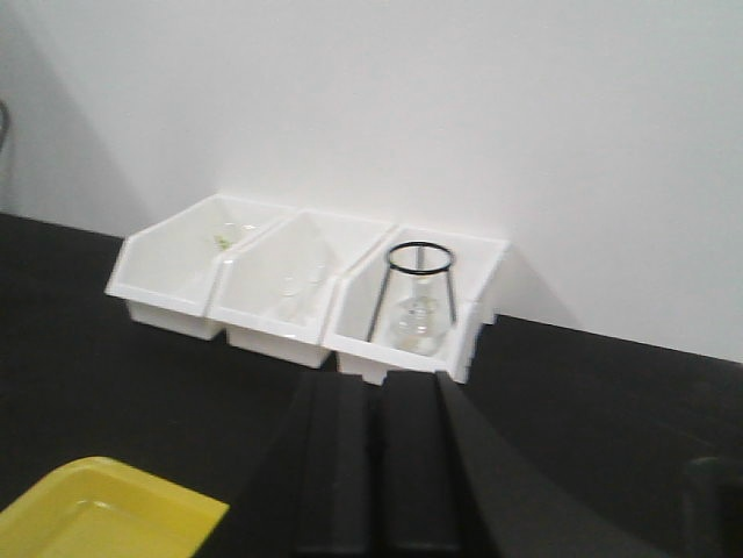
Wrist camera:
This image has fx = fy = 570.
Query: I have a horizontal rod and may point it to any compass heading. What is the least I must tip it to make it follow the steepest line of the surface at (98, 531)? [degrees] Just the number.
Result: 1
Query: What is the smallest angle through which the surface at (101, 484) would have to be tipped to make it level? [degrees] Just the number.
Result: 79
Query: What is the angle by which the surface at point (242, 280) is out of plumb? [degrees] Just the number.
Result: 4
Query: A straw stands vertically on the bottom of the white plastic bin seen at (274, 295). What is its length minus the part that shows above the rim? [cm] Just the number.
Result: 10.1
